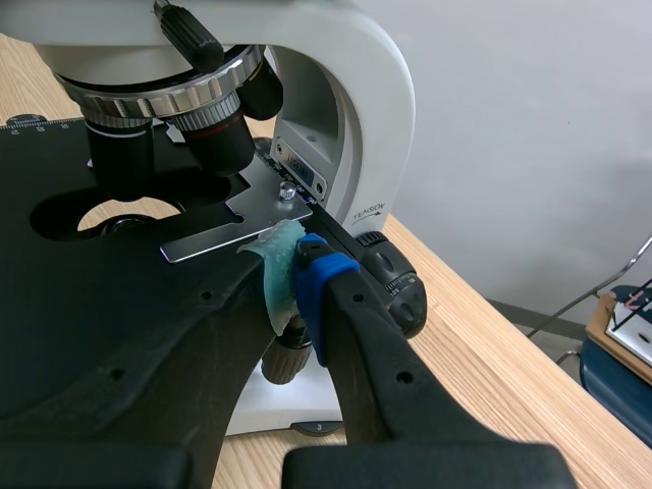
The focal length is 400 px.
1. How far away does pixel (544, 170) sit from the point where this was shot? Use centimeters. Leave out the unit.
109.1
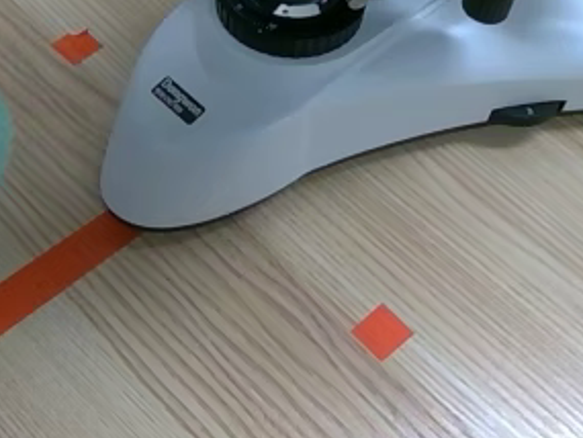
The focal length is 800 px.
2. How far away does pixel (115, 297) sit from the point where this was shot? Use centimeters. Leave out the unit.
34.9
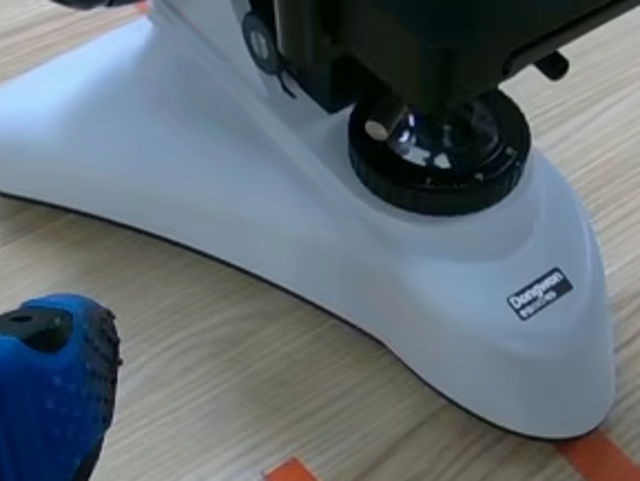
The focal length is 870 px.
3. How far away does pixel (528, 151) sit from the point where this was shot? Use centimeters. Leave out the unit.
31.1
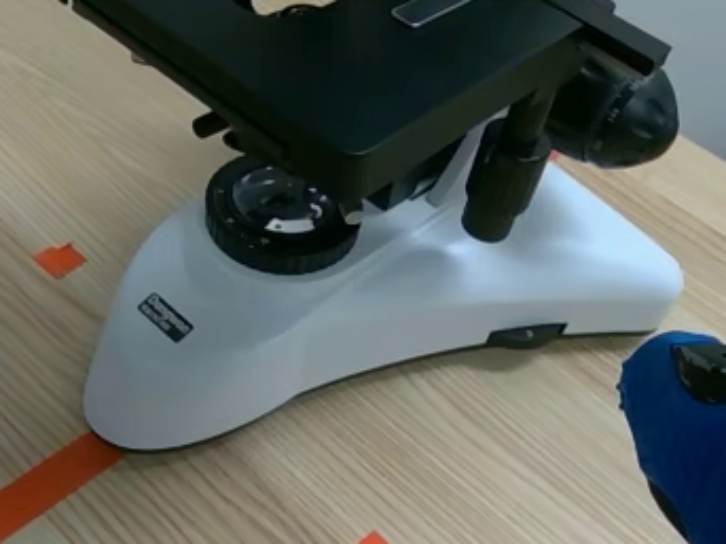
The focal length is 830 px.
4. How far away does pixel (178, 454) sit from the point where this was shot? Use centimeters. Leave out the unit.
35.2
